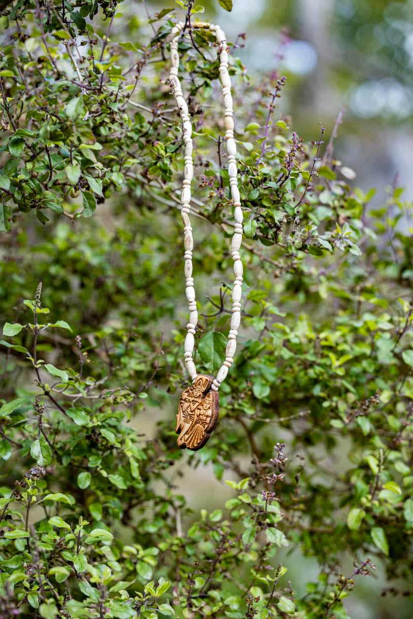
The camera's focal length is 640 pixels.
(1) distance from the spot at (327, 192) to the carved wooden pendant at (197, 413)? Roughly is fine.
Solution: about 25 centimetres
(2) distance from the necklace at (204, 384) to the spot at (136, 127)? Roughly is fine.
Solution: about 23 centimetres
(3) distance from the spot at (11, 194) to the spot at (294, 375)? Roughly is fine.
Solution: about 29 centimetres
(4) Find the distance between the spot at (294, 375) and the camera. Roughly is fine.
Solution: about 58 centimetres
